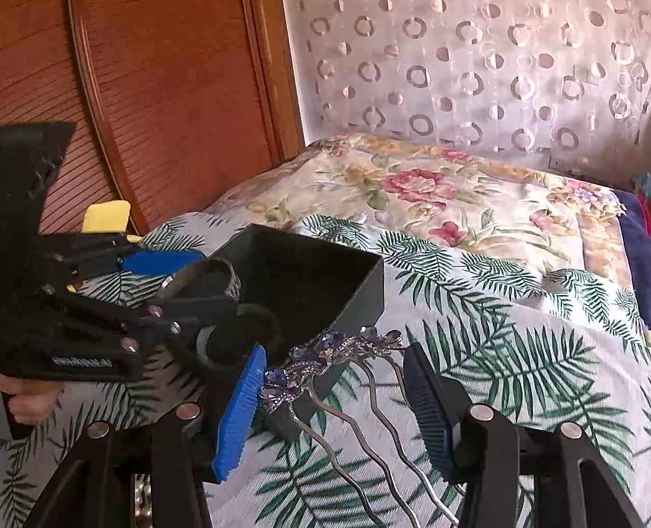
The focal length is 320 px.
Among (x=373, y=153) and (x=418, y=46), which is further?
(x=418, y=46)

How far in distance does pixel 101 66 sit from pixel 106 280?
0.72m

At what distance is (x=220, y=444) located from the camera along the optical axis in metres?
0.07

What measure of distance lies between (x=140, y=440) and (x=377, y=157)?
128.7cm

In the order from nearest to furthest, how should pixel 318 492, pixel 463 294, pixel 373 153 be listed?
pixel 318 492, pixel 463 294, pixel 373 153

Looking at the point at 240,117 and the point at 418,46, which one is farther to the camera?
the point at 418,46

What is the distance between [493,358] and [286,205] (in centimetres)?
82.9

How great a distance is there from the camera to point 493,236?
754 mm

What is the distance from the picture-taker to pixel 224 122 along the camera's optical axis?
1085 mm

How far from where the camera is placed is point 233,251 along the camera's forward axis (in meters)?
0.27

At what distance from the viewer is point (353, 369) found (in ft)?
0.70

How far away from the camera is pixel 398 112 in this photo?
73.24 inches

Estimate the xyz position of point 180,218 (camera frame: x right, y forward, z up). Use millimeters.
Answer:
(-225, 456, 72)

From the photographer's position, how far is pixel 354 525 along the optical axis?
0.423 feet

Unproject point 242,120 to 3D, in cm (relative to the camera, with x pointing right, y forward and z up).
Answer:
(-33.4, 115.7, 57.8)

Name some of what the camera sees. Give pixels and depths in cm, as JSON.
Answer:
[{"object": "purple hairpin", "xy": [336, 351], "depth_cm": 12.2}]

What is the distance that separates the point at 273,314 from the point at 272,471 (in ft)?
0.42

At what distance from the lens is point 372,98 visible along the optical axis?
1.88 metres
